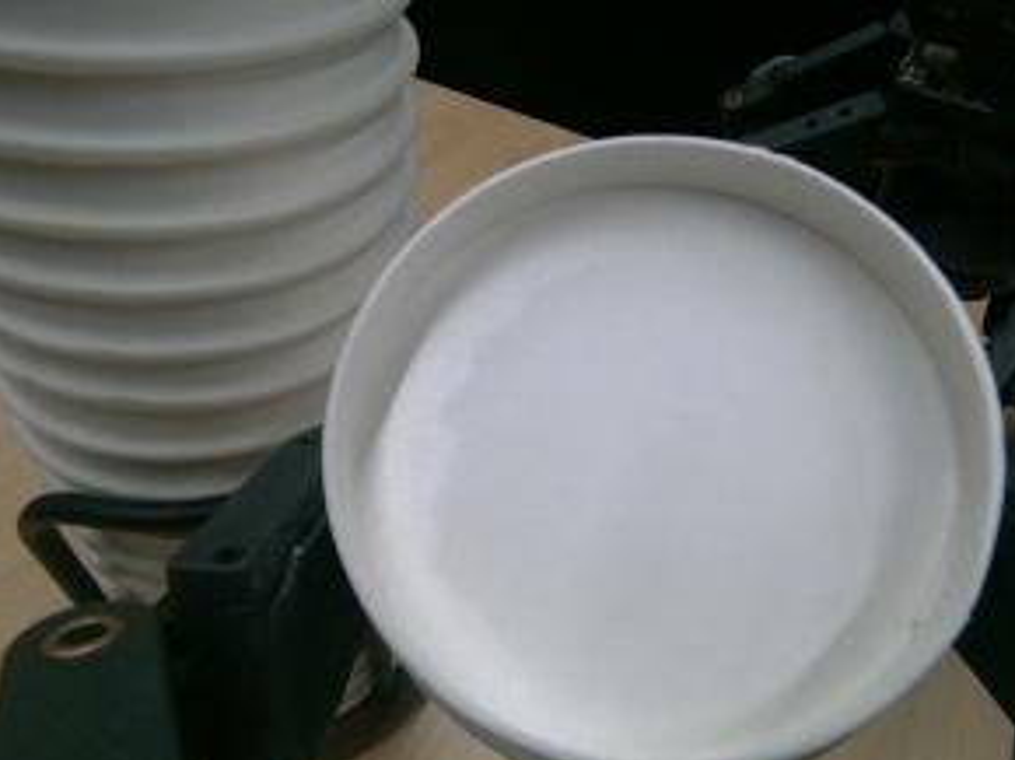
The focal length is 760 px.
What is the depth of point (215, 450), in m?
0.142
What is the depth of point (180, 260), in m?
0.118
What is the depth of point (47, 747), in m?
0.055
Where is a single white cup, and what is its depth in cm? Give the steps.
Pixel: (663, 457)
Edges: (480, 184), (845, 731)
Apparent span = sqrt((845 - 480)^2 + (731 - 184)^2) = 658 px
Actual span ≈ 6.5 cm
Depth = focal length * actual span / apparent span = 760 * 6.5 / 658 = 7.5 cm
